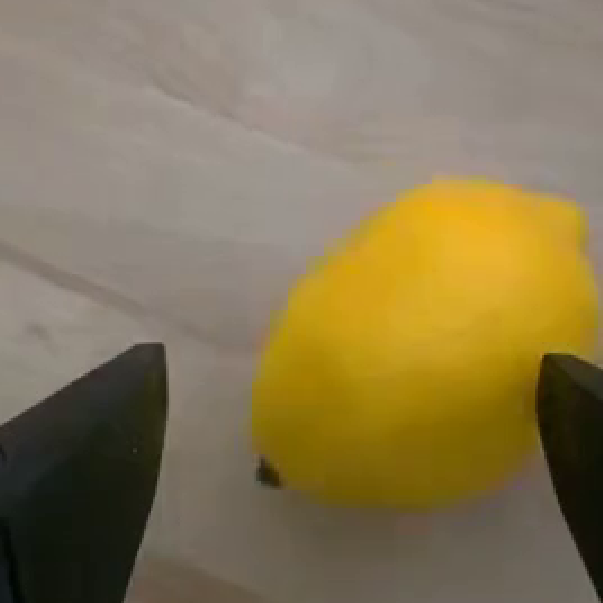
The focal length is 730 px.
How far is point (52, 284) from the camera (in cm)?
16.6
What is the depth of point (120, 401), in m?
0.083
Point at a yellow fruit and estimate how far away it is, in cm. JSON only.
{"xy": [419, 325], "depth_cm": 11.1}
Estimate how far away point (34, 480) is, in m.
0.065
